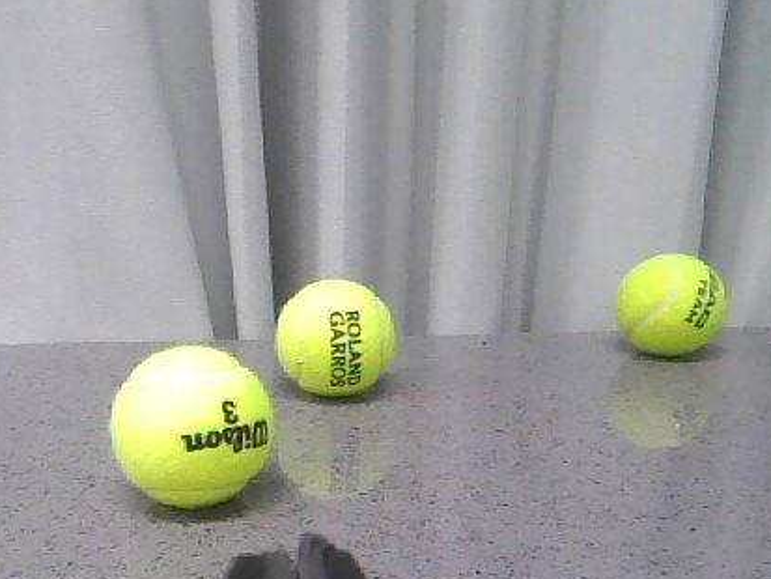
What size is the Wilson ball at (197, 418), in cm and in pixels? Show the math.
True size ≈ 6.7 cm
Edges: (137, 485), (245, 367)
Apparent size = √((245 − 137)² + (485 − 367)²) = 160 px
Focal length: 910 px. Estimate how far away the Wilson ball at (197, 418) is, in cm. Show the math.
Distance = focal length × true size ÷ apparent size = 910 × 6.7 ÷ 160 = 38.1 cm
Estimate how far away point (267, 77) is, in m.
0.63
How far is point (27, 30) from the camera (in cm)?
59.8
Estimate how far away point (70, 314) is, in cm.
65.9
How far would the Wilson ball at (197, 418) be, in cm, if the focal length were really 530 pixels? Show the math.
Distance = focal length × true size ÷ apparent size = 530 × 6.7 ÷ 160 = 22.2 cm
